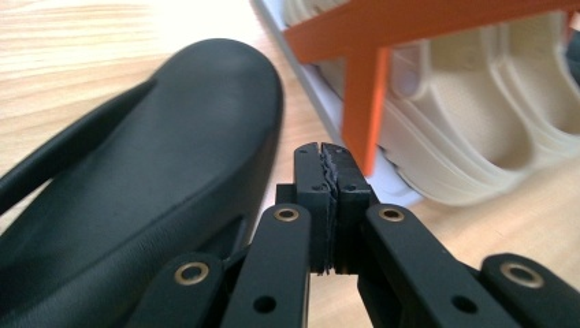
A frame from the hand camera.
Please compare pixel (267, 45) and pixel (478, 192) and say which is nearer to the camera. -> Going with pixel (478, 192).
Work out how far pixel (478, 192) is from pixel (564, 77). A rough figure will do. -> Best guess: 0.12 m.
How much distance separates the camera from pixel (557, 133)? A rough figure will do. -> Roughly 0.22 m.
